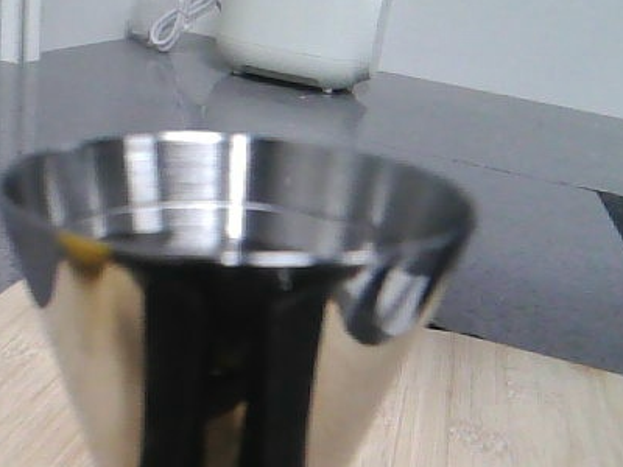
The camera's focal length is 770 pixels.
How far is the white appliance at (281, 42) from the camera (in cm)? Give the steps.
Actual size ≈ 20.4 cm
Edges: (217, 42), (379, 42)
Size in pixels = 379 − 217 = 162 px
Depth = focal length × actual size / size in pixels = 770 × 20.4 / 162 = 97.0 cm
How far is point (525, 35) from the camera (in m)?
1.14
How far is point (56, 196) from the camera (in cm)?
9.4
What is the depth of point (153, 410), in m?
0.07
